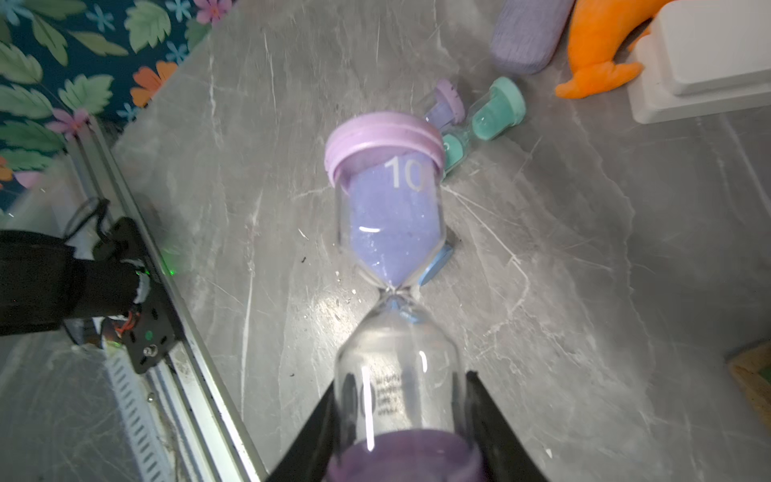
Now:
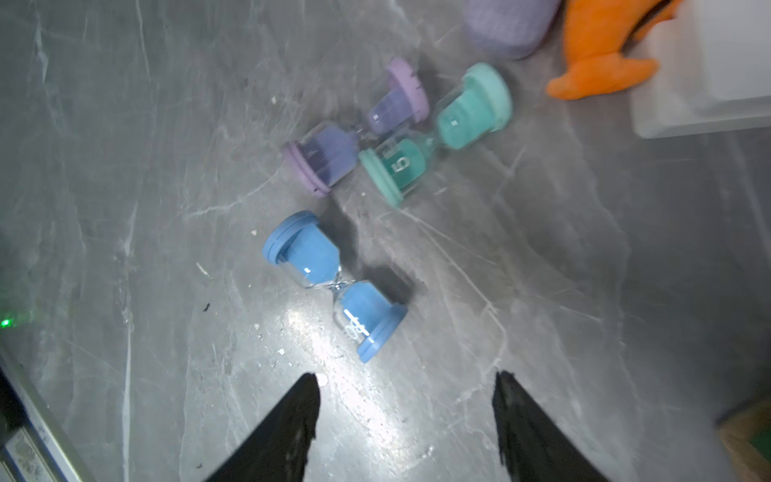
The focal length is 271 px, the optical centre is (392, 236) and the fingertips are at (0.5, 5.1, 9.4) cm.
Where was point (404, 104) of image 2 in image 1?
[446, 109]
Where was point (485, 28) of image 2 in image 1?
[505, 54]
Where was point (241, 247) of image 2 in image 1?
[328, 217]
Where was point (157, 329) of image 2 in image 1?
[270, 275]
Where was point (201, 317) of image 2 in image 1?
[299, 267]
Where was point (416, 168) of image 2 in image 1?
[455, 155]
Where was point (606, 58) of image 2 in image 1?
[600, 65]
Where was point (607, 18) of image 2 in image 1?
[598, 37]
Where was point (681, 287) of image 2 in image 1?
[684, 241]
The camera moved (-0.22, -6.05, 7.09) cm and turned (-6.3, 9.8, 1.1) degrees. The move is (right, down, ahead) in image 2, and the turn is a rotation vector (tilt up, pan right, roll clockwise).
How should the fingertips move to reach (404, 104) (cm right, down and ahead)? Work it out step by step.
In image 1: (446, 109)
Lens distortion: small, but non-square pixels can throw off triangulation
Estimated depth: about 19.2 cm
Right of the camera: about 0.9 cm
Down from the camera: about -8.7 cm
From the fingertips = (right, down, depth) - fingertips = (0.9, -8.7, 19.2) - (0.5, 5.1, 9.4) = (0.4, -13.8, 9.8) cm
Between the fingers? no
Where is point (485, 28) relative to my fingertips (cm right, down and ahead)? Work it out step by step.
In image 1: (505, 54)
Lens distortion: small
With the camera's turn undone = (505, 54) rotated by (6.3, -9.8, -1.1) degrees = (457, 17)
Parallax in x = 457 - 485 = -28 px
Pixels from centre = 457 - 392 = 65 px
Depth = (focal length * move right - pixels from centre * move ahead) / parallax = (271 * (-0.22) - 65 * 7.09) / (-28) = (-59.62 - 460.85) / (-28) = -520.47 / (-28) = 18.6 cm
Right of the camera: about 6.4 cm
Down from the camera: about -13.4 cm
From the fingertips = (right, down, depth) - fingertips = (6.4, -13.4, 18.6) - (0.5, 5.1, 9.4) = (5.9, -18.5, 9.2) cm
Between the fingers? no
